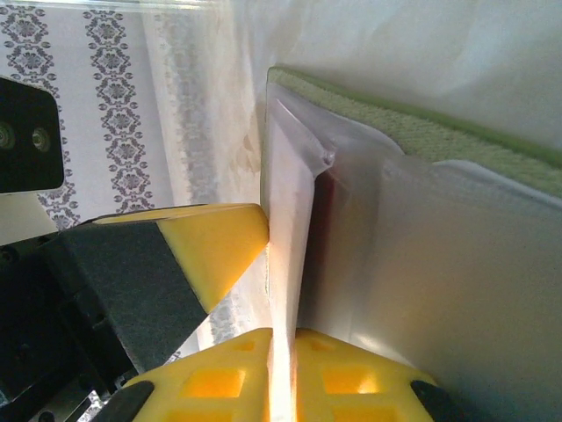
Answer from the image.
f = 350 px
Prompt: How far away from the viewer does the point at (20, 42) sit?
Response: 0.620 metres

Prompt: does the camera sit more than 0.1 metres from the holder seen at (421, 123)
Response: no

Prompt: Which is the more faraway one, the point at (32, 51) or the point at (7, 323)?
Response: the point at (32, 51)

Prompt: Which lies at the greater depth: the point at (251, 76) or the point at (164, 25)?
Response: the point at (164, 25)

